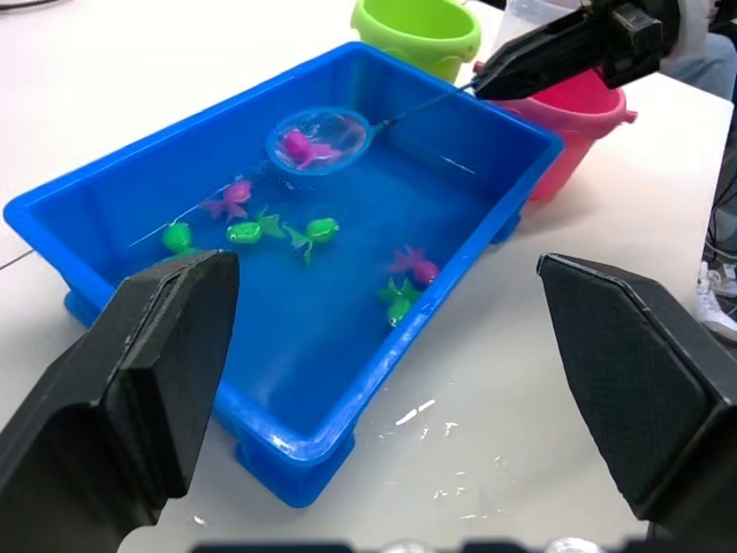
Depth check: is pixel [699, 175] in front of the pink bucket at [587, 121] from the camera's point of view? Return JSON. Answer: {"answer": false}
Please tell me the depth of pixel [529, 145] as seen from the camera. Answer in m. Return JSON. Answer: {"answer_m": 0.344}
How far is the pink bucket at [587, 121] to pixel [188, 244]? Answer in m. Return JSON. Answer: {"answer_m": 0.297}
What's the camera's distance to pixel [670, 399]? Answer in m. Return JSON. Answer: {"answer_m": 0.062}
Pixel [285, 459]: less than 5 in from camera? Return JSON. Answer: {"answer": false}
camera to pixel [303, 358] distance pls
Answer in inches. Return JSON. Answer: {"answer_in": 10.6}
